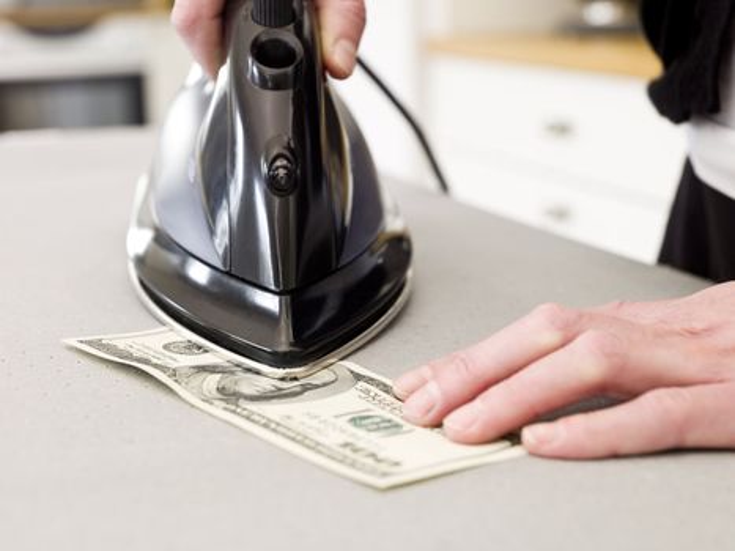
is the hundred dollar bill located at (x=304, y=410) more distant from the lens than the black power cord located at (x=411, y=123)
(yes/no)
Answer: No.
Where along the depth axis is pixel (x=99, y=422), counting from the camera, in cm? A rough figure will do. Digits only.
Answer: 53
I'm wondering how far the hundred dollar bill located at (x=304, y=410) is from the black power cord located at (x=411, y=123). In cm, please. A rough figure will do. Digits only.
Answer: 34
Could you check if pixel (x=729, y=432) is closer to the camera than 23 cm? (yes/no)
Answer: No.
